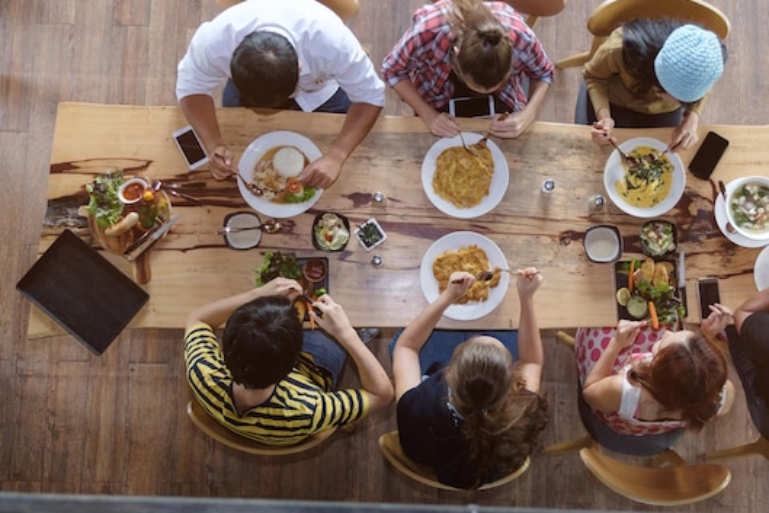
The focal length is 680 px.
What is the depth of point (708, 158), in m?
2.381
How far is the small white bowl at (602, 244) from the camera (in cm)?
230.9
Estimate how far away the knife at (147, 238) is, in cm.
215.8
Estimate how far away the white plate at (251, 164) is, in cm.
227.9
